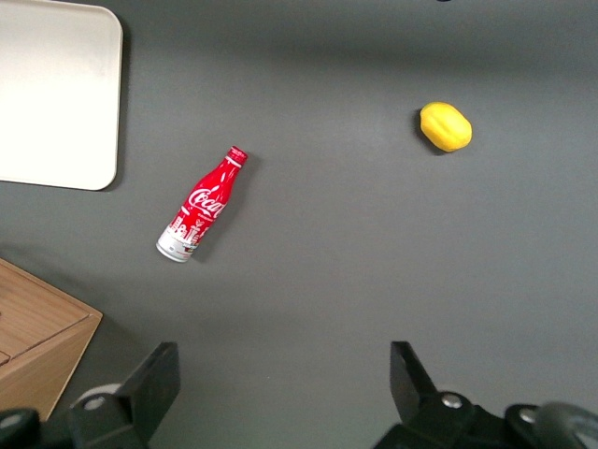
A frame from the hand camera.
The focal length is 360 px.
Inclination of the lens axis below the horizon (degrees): 84 deg
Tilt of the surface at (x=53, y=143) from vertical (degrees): 90 deg
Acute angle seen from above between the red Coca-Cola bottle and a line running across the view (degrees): 53 deg
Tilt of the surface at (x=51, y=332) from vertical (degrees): 1 deg
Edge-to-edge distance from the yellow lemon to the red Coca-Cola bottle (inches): 10.0 inches
